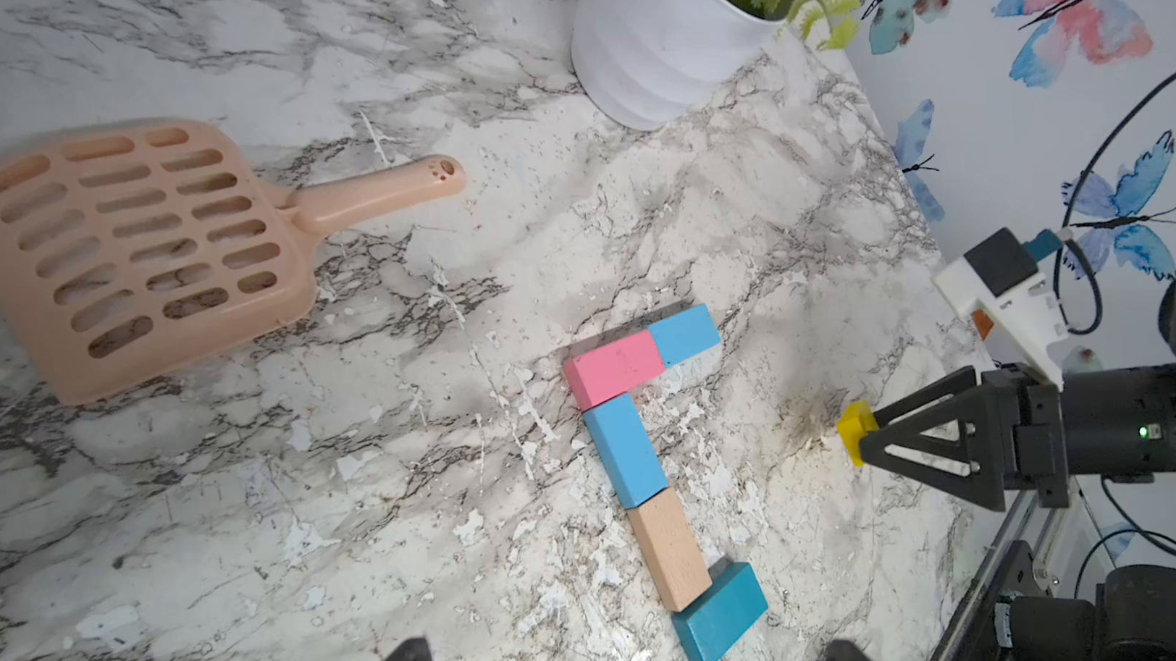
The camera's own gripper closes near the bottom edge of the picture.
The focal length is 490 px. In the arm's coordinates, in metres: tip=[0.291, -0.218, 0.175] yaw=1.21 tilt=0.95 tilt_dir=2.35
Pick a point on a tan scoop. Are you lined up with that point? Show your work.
Tan scoop: at (132, 256)
Going straight down, the gripper lands at: (444, 613)
Offset right in the picture ≈ -0.135 m
Offset up in the picture ≈ 0.120 m
Picture right, in the arm's axes = (cos(yaw), sin(yaw)) = (cos(1.21), sin(1.21)) = (0.353, 0.936)
Picture up, in the arm's axes = (-sin(yaw), cos(yaw)) = (-0.936, 0.353)
Move = offset right × picture right + offset up × picture up = -0.135 × (0.353, 0.936) + 0.120 × (-0.936, 0.353) = (-0.160, -0.084) m
Target = tip + move = (0.291, -0.218) + (-0.160, -0.084) = (0.131, -0.302) m
Distance to move = √((-0.160)² + (-0.084)²) = 0.181 m
Lined up (within 0.02 m)? 0.181 ≥ 0.02, so no
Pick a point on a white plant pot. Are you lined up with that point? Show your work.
White plant pot: at (642, 51)
Going straight down, the gripper lands at: (444, 613)
Offset right in the picture ≈ 0.067 m
Offset up in the picture ≈ 0.303 m
Picture right, in the arm's axes = (cos(yaw), sin(yaw)) = (cos(1.21), sin(1.21)) = (0.353, 0.936)
Picture up, in the arm's axes = (-sin(yaw), cos(yaw)) = (-0.936, 0.353)
Move = offset right × picture right + offset up × picture up = 0.067 × (0.353, 0.936) + 0.303 × (-0.936, 0.353) = (-0.260, 0.170) m
Target = tip + move = (0.291, -0.218) + (-0.260, 0.170) = (0.031, -0.048) m
Distance to move = √((-0.260)² + 0.170²) = 0.311 m
Lined up (within 0.02 m)? 0.311 ≥ 0.02, so no
